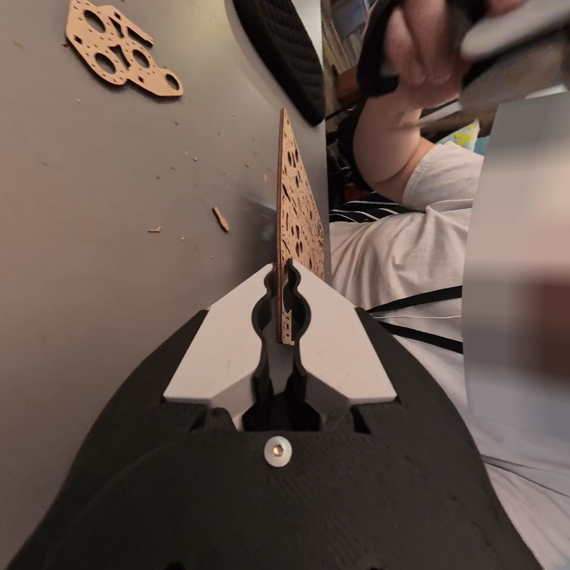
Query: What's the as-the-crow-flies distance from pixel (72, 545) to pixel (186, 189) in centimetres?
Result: 17.0
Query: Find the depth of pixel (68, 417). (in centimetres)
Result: 10.2
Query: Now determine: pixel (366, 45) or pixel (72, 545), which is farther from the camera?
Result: pixel (366, 45)
